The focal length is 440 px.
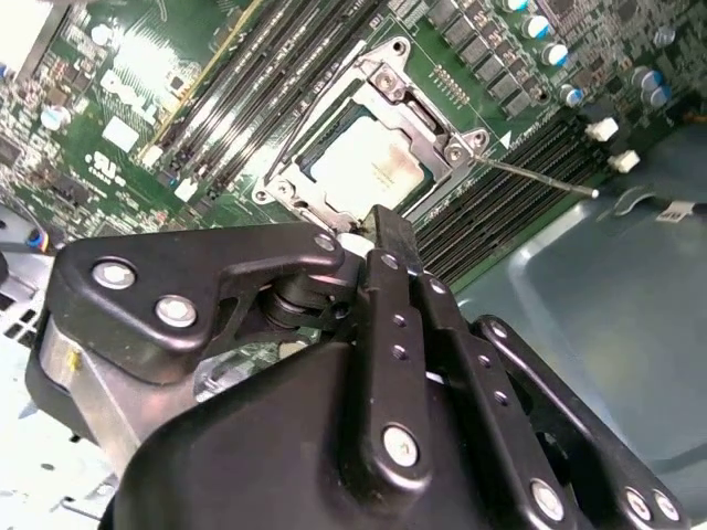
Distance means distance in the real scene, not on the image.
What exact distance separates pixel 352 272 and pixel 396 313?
0.026m

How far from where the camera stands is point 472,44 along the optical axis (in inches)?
7.00

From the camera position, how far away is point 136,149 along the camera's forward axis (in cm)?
20.7

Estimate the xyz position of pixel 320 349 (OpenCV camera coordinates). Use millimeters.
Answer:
(-6, 17, 84)

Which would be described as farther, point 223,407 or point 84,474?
point 84,474

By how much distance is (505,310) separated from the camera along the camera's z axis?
0.219 m

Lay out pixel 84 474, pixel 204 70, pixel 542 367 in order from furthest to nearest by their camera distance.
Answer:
pixel 84 474 → pixel 204 70 → pixel 542 367

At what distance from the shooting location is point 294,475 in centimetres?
5.8

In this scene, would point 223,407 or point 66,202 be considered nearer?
point 223,407

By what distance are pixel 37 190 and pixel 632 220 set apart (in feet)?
0.943

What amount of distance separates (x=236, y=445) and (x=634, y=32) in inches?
8.65

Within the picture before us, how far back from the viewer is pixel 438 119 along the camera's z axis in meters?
0.199

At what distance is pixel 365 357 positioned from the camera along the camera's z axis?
0.078 meters

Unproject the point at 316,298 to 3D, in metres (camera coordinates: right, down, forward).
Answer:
(-0.009, 0.009, 0.111)

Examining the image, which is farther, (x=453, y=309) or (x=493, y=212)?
(x=493, y=212)

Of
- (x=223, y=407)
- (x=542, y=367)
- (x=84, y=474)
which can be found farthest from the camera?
(x=84, y=474)

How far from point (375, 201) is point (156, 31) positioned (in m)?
0.119

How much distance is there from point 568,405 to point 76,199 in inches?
9.13

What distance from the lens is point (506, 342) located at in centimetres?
11.4

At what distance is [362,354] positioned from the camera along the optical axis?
8.0cm

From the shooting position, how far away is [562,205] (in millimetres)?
224

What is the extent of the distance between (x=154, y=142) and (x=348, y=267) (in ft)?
0.396

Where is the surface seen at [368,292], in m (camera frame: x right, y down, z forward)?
(0.004, 0.007, 0.101)
